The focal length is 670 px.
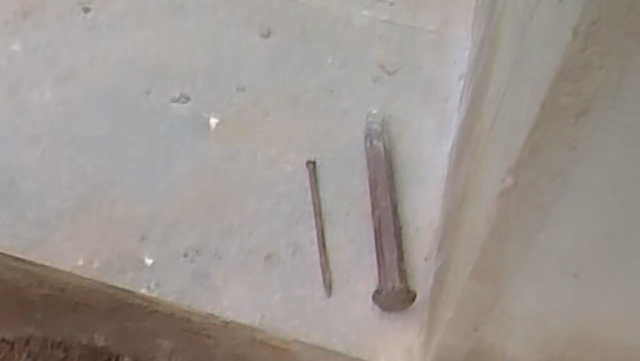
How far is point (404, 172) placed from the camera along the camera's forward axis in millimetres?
455

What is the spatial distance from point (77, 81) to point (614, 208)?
38.9 cm

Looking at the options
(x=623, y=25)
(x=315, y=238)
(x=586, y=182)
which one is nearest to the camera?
(x=623, y=25)

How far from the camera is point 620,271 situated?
252 millimetres

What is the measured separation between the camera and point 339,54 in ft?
1.734

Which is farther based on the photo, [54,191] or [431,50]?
[431,50]

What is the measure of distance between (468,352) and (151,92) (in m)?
0.293

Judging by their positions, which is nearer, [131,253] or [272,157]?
[131,253]

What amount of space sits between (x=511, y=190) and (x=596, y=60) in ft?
0.207

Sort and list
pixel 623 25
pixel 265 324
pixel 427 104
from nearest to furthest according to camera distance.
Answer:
pixel 623 25 < pixel 265 324 < pixel 427 104

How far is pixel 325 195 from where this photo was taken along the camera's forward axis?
1.448 ft

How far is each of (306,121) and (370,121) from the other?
46 millimetres

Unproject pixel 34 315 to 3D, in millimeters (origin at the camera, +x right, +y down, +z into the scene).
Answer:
(-190, 90, 447)

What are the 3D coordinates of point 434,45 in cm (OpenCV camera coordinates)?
(9.4, -11.2, 55.5)

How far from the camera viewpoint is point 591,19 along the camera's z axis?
18.5cm

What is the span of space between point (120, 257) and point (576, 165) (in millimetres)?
277

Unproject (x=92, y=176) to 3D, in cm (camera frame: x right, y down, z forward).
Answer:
(-15.0, -0.3, 44.4)

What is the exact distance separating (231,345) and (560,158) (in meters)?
0.246

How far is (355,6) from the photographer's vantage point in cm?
58.0

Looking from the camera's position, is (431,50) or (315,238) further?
(431,50)

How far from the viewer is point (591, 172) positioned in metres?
0.224

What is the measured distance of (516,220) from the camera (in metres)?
0.250

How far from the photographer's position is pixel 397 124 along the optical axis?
0.484 meters
